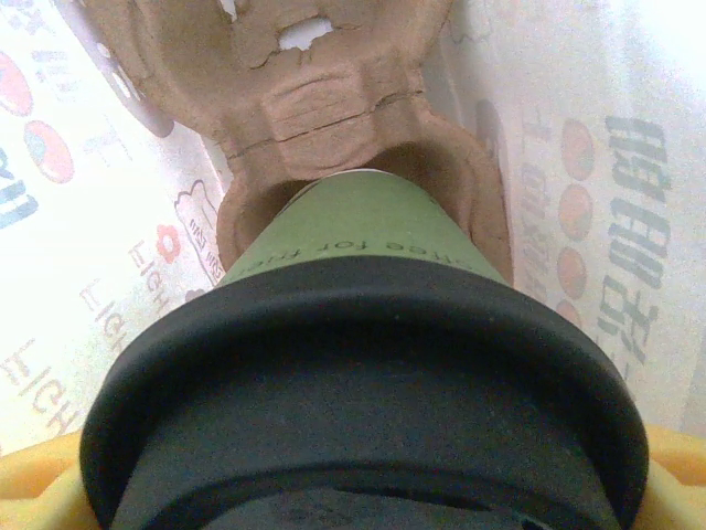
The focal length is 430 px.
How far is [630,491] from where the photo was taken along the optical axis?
64 millimetres

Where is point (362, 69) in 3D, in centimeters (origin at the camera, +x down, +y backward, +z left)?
(-7.3, -16.1, -0.2)

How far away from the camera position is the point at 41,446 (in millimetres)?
71

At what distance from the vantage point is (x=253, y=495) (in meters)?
0.048

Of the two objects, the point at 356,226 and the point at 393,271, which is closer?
the point at 393,271

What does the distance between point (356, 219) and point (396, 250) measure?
1.8 centimetres

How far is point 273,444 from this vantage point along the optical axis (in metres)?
0.047

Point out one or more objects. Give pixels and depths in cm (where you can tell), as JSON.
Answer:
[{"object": "round black lid", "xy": [353, 276], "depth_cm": 5.5}, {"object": "brown moulded-pulp carrier", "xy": [331, 110]}]

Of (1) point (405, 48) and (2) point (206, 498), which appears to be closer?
(2) point (206, 498)

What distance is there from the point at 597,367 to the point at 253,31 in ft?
0.554

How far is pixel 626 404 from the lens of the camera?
0.059m

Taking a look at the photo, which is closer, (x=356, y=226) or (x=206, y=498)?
(x=206, y=498)

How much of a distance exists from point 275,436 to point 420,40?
0.508 feet

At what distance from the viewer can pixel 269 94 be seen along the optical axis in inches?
6.17

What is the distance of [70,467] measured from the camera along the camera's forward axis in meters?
0.067

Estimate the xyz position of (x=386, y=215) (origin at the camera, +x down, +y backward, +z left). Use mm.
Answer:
(-10, -86, -6)

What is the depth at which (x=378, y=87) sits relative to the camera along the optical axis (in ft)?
0.538

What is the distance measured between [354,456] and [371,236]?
38 mm
